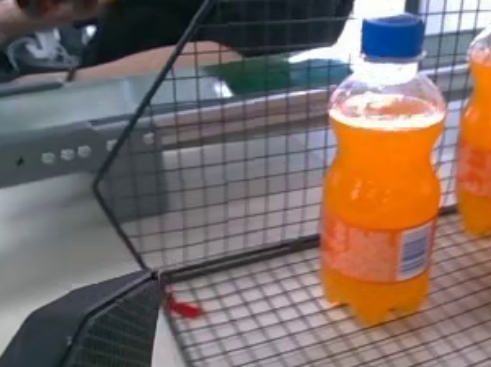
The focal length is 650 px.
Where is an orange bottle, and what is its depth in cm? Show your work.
Location: (382, 196)
Opposite edges: (374, 324), (393, 16)
Apparent span = √((393 − 374)² + (324 − 16)²) = 309 px
True span ≈ 15.6 cm
Distance = focal length × true span ÷ apparent span = 650 × 15.6 ÷ 309 = 32.8 cm
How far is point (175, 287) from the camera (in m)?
0.39
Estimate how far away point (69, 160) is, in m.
0.41
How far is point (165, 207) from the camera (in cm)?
45.6
